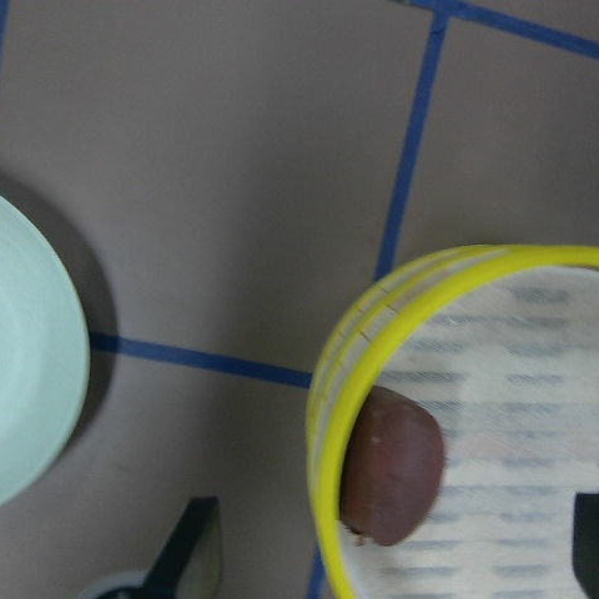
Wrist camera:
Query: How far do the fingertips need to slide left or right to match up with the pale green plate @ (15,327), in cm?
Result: 20.6 left
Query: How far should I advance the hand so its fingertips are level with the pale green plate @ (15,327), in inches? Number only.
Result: 7.0
